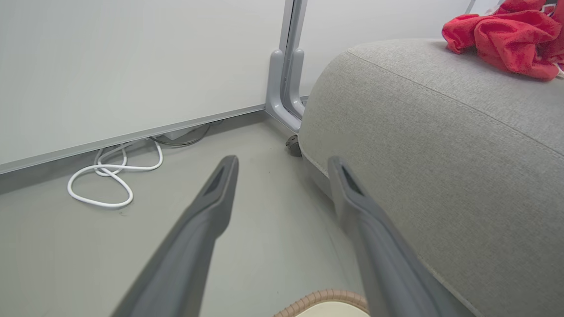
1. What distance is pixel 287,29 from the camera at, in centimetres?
61.5 centimetres
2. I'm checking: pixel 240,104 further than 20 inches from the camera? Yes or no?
yes
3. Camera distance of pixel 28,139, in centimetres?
42.9 centimetres
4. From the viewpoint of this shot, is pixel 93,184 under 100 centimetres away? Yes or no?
yes
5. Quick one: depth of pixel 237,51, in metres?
0.569 metres
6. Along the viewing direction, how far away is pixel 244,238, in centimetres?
47.6 centimetres
